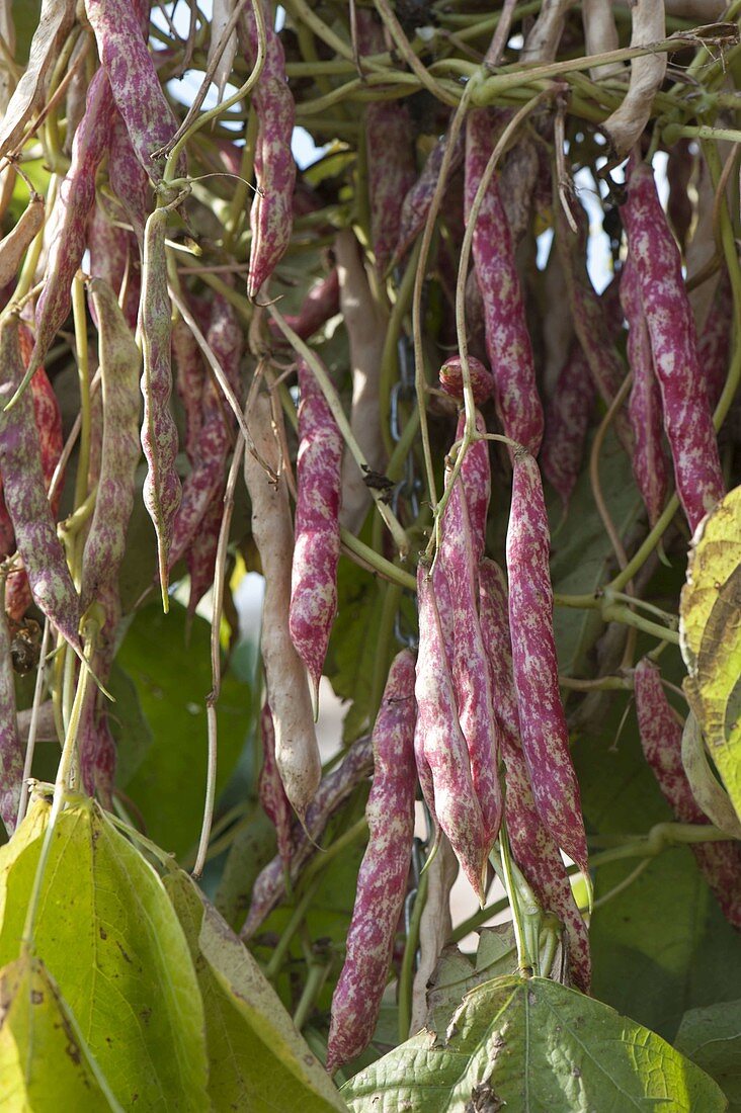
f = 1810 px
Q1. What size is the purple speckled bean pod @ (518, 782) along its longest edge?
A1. 140 mm.

